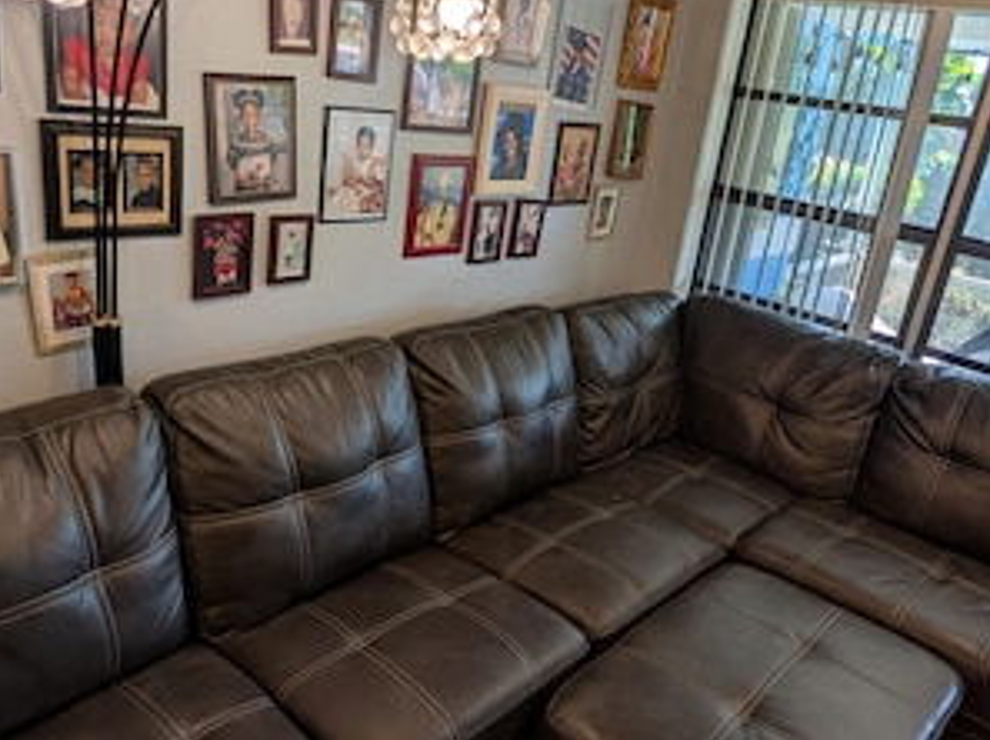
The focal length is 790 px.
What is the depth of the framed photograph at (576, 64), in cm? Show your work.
Edge pixels: (583, 24), (570, 105)
Real size ≈ 26.1 cm
Size in pixels = √((583 − 570)² + (105 − 24)²) = 82 px
Depth = focal length × real size / size in pixels = 790 × 26.1 / 82 = 251.5 cm
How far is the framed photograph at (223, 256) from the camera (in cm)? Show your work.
Edge pixels: (222, 211), (222, 298)
Real size ≈ 20.2 cm
Size in pixels = 298 − 211 = 87 px
Depth = focal length × real size / size in pixels = 790 × 20.2 / 87 = 183.4 cm
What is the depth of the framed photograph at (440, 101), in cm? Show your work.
Edge pixels: (402, 96), (477, 96)
Real size ≈ 20.7 cm
Size in pixels = 477 − 402 = 75 px
Depth = focal length × real size / size in pixels = 790 × 20.7 / 75 = 218.0 cm
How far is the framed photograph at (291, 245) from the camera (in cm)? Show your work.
Edge pixels: (292, 213), (289, 284)
Real size ≈ 17.6 cm
Size in pixels = √((292 − 289)² + (284 − 213)²) = 71 px
Depth = focal length × real size / size in pixels = 790 × 17.6 / 71 = 195.8 cm
